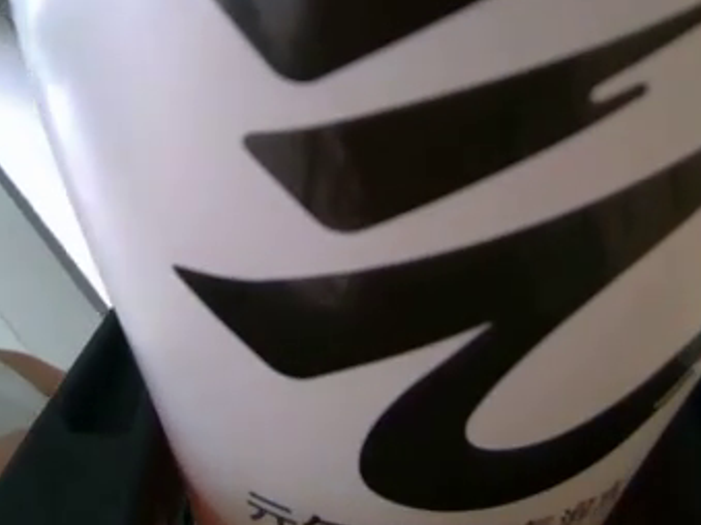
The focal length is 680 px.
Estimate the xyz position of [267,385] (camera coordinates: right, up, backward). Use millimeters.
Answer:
(-7, -11, -61)

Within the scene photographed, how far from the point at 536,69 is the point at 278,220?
21 mm

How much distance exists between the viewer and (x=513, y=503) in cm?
7.0

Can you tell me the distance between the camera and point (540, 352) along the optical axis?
5.7 centimetres

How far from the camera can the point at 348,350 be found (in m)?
0.056

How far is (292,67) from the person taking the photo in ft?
0.143

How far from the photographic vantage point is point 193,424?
71 millimetres

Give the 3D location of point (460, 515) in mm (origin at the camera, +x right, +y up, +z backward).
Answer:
(11, -26, -71)

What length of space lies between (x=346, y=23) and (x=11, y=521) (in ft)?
0.196

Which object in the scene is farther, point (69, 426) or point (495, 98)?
point (69, 426)

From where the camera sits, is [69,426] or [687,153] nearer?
[687,153]

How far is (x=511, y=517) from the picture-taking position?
7.2 centimetres

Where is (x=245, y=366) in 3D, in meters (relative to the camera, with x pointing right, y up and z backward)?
(-0.009, -0.009, -0.060)

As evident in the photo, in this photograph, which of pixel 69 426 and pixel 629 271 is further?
pixel 69 426

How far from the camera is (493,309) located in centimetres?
5.4

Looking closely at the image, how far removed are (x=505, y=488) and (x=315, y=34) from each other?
4.8 cm

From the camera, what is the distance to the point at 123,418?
8.2 centimetres

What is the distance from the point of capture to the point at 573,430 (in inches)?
2.56

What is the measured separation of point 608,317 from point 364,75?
0.029 metres

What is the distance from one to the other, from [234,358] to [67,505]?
28 mm

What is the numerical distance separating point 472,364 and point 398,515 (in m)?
0.023
